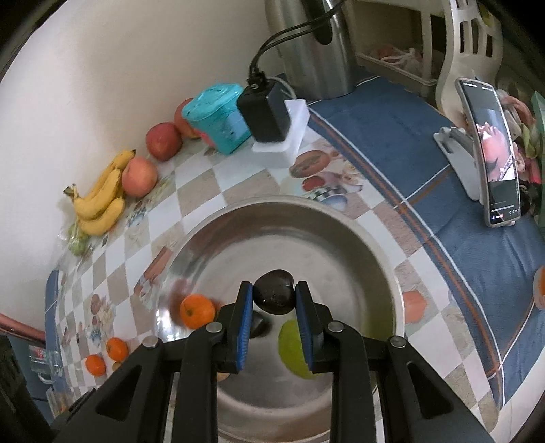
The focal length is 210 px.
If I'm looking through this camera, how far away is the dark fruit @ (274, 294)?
11.3 cm.
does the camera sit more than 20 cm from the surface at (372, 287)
Nope.
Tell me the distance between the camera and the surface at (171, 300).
20.0 cm.
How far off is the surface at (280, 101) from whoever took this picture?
19.6 cm.
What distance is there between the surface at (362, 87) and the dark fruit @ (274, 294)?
37.0 cm.
